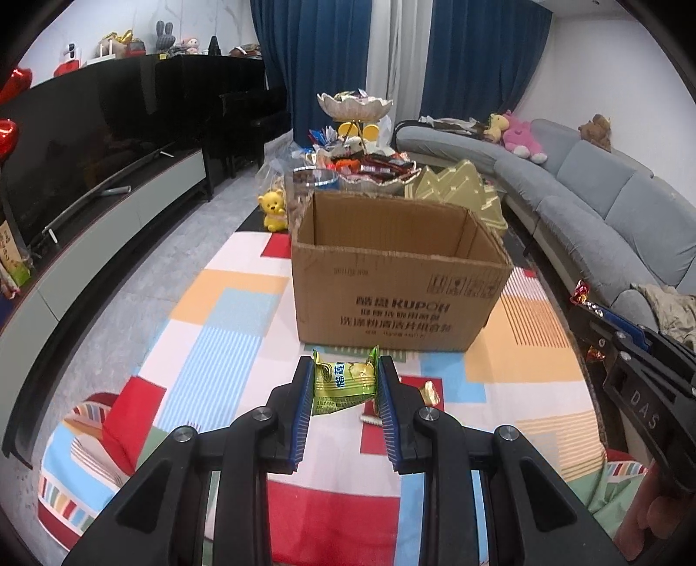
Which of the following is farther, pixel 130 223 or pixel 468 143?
pixel 468 143

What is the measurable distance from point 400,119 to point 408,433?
2820mm

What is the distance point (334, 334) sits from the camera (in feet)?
1.071

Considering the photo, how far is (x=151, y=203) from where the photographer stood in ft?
3.476

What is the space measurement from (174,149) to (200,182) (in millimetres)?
348

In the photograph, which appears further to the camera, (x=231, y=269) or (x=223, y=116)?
(x=223, y=116)

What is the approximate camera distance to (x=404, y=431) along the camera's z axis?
71 millimetres

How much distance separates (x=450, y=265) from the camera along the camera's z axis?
9.42 inches

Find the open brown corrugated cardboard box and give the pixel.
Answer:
(398, 279)

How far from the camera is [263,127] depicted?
1.706 meters

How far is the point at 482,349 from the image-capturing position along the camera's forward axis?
1.158ft

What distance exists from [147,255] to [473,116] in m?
2.984

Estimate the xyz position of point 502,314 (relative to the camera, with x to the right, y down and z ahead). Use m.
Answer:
(0.274, 0.031, 0.407)

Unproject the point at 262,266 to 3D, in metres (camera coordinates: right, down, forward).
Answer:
(-0.149, -0.053, 0.465)

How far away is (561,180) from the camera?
1394mm

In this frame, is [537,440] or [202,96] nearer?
[537,440]

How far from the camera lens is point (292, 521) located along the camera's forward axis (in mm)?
190

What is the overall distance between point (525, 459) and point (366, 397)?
0.237 feet
